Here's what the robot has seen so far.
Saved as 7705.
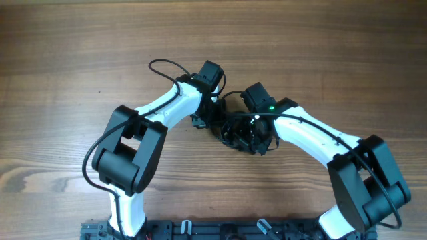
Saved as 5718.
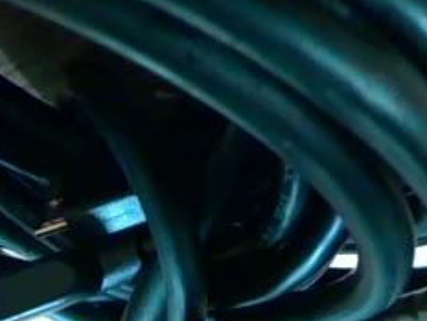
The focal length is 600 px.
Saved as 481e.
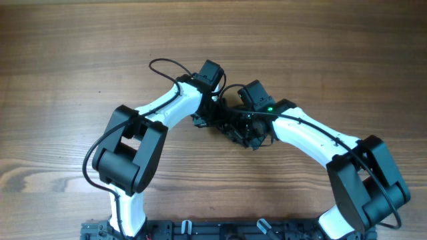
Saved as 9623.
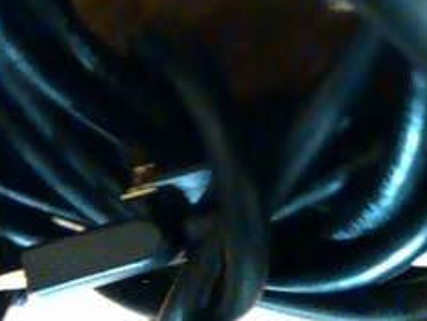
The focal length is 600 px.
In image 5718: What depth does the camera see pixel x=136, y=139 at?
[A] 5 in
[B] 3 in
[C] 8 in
B
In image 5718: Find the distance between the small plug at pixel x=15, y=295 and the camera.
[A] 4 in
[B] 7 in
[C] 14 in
A
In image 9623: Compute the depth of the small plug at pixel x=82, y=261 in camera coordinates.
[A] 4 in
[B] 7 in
A
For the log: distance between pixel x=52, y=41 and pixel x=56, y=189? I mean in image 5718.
1 in.
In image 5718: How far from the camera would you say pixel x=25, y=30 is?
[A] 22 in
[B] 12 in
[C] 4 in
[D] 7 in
C
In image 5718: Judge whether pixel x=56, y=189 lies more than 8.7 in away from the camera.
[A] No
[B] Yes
A
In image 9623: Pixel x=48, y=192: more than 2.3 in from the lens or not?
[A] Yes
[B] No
A
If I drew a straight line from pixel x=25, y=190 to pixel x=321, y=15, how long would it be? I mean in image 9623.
2 in.
